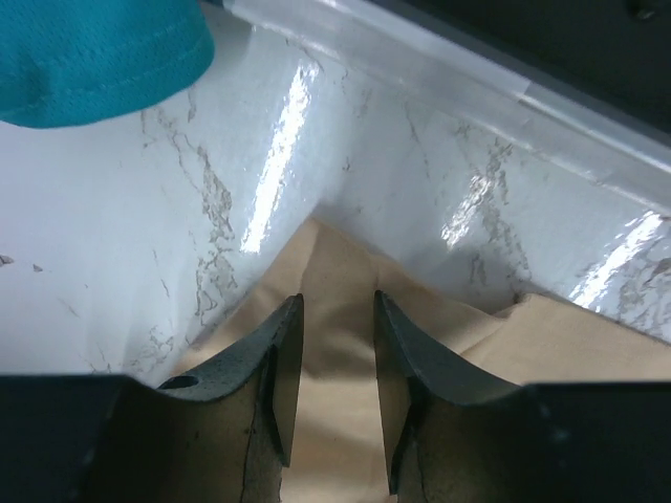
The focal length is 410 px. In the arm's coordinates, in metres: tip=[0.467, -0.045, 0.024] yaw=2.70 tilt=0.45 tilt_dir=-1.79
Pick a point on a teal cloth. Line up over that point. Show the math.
Teal cloth: at (82, 62)
Where the gripper would land: (338, 296)
Error right in the image ≈ -0.053 m
Error up in the image ≈ 0.081 m
Image right, in the arm's axes = (cos(yaw), sin(yaw)) = (cos(2.70), sin(2.70)) = (-0.904, 0.427)
Image up, in the arm's axes = (-sin(yaw), cos(yaw)) = (-0.427, -0.904)
Move = error right × image right + error up × image up = -0.053 × (-0.904, 0.427) + 0.081 × (-0.427, -0.904) = (0.013, -0.096) m
New position = tip + move = (0.467, -0.045) + (0.013, -0.096) = (0.480, -0.141) m
Length of the move = √(0.013² + (-0.096)²) = 0.097 m
Lined up before the move (within 0.02 m)? 0.097 ≥ 0.02, so no
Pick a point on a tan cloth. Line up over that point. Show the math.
Tan cloth: at (543, 340)
Where the gripper would land: (338, 296)
Error right in the image ≈ 0.078 m
Error up in the image ≈ -0.017 m
Image right, in the arm's axes = (cos(yaw), sin(yaw)) = (cos(2.70), sin(2.70)) = (-0.904, 0.427)
Image up, in the arm's axes = (-sin(yaw), cos(yaw)) = (-0.427, -0.904)
Move = error right × image right + error up × image up = 0.078 × (-0.904, 0.427) + (-0.017) × (-0.427, -0.904) = (-0.063, 0.049) m
New position = tip + move = (0.467, -0.045) + (-0.063, 0.049) = (0.404, 0.004) m
Length of the move = √((-0.063)² + 0.049²) = 0.080 m
Lined up before the move (within 0.02 m)? 0.080 ≥ 0.02, so no
